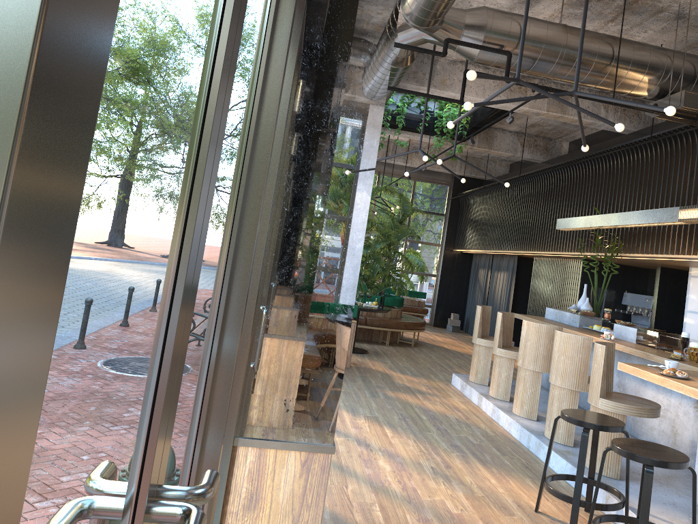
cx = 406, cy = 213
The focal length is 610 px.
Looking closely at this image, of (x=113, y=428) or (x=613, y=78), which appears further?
(x=613, y=78)

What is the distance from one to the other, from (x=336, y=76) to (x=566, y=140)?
34.4ft

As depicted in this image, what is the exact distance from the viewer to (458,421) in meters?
6.21

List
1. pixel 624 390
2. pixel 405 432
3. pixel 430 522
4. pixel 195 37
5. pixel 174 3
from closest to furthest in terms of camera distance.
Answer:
1. pixel 174 3
2. pixel 195 37
3. pixel 430 522
4. pixel 405 432
5. pixel 624 390

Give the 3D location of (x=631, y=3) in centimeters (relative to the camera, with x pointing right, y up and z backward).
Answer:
(227, 212, -611)

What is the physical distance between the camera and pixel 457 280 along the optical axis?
52.2ft

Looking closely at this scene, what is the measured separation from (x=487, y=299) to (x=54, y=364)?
1408 cm

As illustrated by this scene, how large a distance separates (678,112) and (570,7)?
5.25 feet

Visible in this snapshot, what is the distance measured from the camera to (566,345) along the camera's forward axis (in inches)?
214

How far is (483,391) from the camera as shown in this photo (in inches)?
285

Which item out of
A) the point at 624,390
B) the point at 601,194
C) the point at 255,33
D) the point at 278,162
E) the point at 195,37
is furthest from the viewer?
the point at 601,194

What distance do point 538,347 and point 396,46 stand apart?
3.29 metres

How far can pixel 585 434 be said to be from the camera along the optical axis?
12.5 feet

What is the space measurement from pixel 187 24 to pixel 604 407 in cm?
469

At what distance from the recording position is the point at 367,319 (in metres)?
10.8

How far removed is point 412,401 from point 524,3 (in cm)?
453

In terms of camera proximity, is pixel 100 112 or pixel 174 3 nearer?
pixel 100 112

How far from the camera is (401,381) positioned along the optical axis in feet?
25.8

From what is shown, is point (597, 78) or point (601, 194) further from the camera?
point (601, 194)

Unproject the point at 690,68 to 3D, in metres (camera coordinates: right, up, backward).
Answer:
(2.78, 1.42, -5.95)

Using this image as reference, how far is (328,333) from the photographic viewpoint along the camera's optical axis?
2.40 meters

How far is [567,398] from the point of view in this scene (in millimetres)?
5385

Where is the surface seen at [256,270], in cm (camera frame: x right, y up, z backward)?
(-57, -22, -230)
